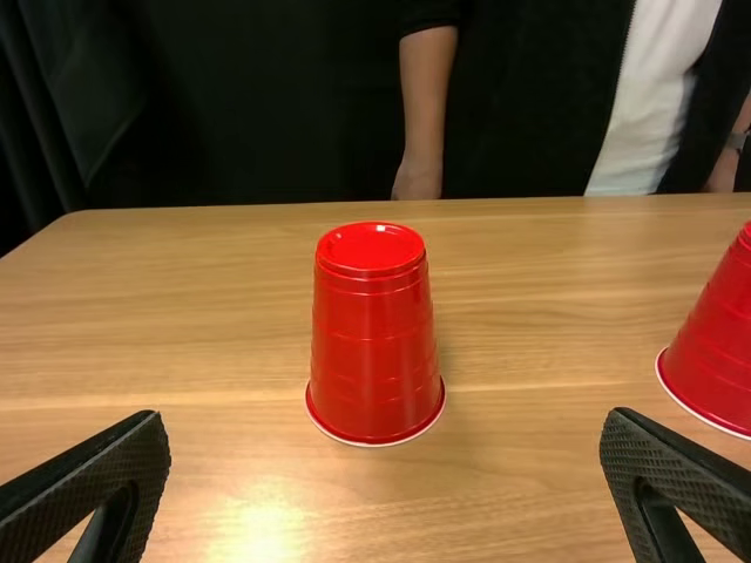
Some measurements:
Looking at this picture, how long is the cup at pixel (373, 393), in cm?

~13.5cm

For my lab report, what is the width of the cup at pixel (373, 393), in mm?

~71mm

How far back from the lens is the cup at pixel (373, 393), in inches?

~10.4in

